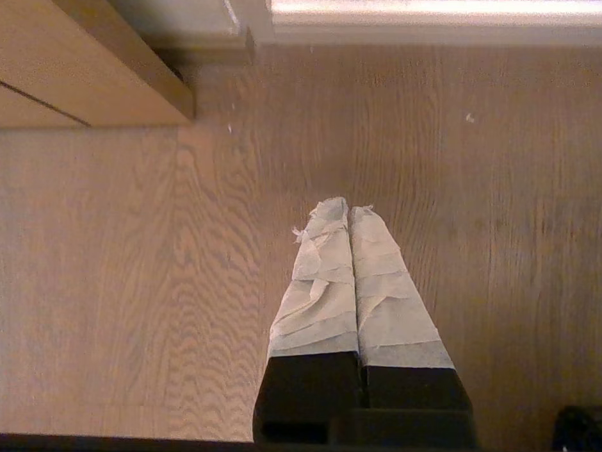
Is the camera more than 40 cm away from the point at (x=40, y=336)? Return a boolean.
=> True
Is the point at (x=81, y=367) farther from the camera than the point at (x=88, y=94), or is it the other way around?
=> The point at (x=81, y=367)
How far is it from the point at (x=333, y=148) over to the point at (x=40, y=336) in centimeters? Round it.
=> Approx. 51 cm
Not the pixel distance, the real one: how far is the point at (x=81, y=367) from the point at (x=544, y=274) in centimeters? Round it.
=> Approx. 68 cm
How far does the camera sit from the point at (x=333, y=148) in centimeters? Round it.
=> Approx. 60 cm
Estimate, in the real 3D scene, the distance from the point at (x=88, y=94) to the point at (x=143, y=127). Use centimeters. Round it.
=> Approx. 14 cm
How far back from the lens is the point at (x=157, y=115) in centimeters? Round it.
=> Approx. 55 cm
